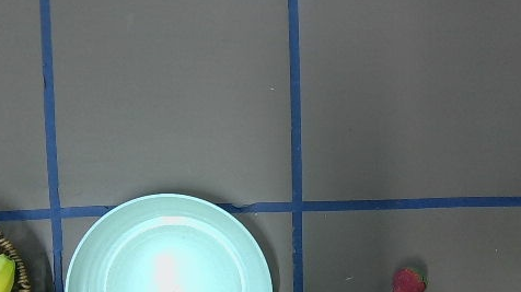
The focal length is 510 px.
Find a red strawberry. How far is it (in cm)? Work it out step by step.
Position in the image: (409, 282)
Opposite edges: (393, 291), (423, 276)
Size in the image = √((423 - 393)² + (291 - 276)²) = 34 px
Actual size ≈ 3.2 cm
Distance from the camera = focal length × actual size / size in the image = 510 × 3.2 / 34 = 48.0 cm
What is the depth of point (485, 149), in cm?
50.3
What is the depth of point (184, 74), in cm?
49.6
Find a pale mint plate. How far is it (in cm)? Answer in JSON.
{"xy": [169, 263], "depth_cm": 50.5}
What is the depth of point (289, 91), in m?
0.498
